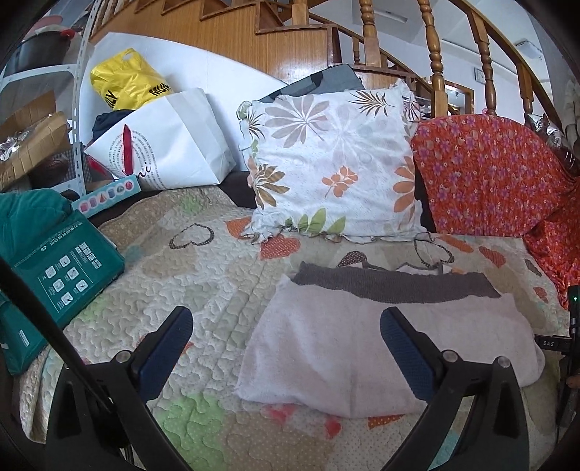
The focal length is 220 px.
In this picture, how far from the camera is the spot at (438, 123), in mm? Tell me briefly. From the viewpoint of this photo, the spot at (438, 123) is 419 mm away.
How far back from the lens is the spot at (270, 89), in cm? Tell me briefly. From where the picture was taken, the spot at (270, 89) is about 60.9 cm away.
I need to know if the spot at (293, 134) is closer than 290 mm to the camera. no
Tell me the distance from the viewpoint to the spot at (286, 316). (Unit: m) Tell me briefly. The distance between the lens and the spot at (286, 316) is 0.270 m.
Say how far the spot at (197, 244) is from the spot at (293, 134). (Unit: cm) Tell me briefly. The 3D distance between the spot at (197, 244) and the spot at (293, 134) comes to 34.0 cm.
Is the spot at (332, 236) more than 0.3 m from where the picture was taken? yes
